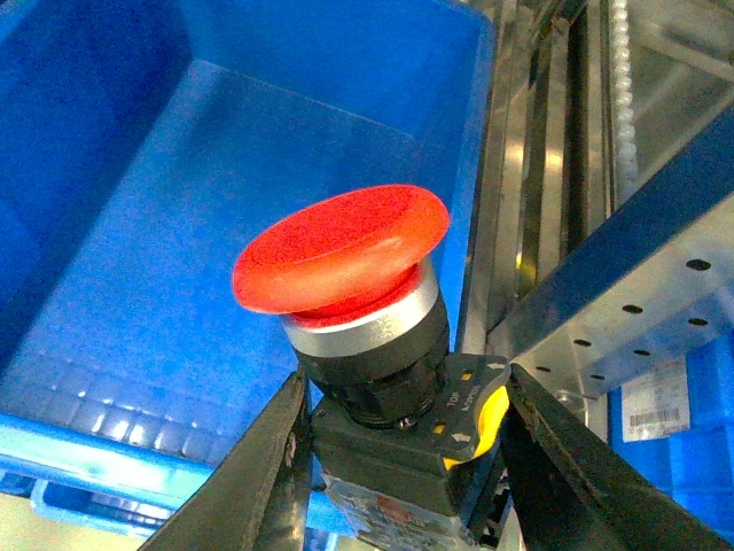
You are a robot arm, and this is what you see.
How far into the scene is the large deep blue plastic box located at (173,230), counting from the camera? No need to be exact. 432 mm
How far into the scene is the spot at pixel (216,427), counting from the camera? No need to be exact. 362 mm
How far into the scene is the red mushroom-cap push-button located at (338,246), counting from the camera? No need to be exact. 68 mm
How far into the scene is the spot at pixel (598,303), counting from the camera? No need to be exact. 282 mm
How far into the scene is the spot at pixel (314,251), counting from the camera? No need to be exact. 69 mm
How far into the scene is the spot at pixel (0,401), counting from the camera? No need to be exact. 331 mm
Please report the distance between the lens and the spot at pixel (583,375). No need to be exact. 364 mm
